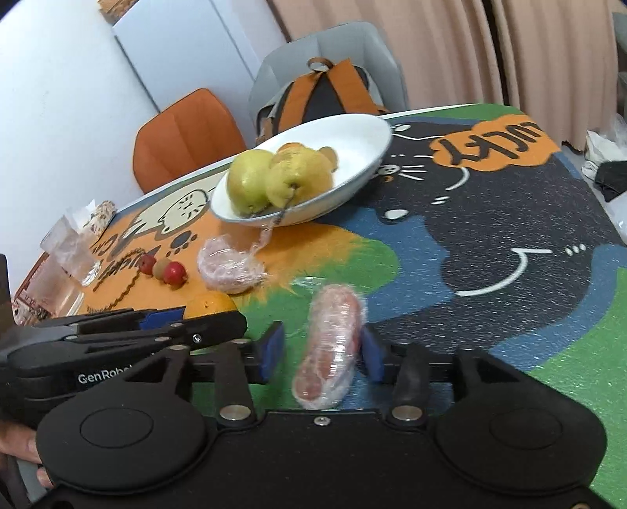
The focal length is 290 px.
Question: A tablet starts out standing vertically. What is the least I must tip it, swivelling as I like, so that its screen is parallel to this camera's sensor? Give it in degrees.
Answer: 40°

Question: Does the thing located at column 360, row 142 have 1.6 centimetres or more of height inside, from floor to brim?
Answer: yes

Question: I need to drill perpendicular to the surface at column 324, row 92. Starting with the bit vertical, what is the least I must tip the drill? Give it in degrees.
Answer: 34°

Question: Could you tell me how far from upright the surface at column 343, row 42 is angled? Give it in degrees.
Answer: 32°

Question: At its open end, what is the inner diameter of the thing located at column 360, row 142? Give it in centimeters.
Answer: 19.2 centimetres

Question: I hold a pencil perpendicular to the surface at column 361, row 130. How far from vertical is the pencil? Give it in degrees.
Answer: 41°

